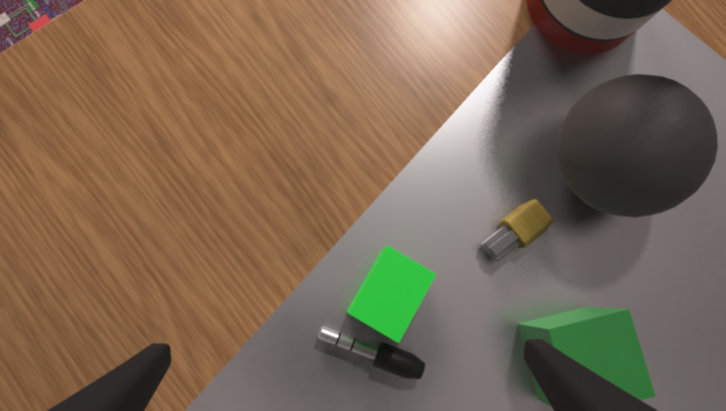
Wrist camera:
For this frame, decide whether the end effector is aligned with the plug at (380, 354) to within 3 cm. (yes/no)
no
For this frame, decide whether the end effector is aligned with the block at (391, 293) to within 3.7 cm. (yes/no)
yes
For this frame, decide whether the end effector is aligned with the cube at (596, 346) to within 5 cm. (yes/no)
no
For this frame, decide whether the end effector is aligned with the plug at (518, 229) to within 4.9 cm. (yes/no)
no
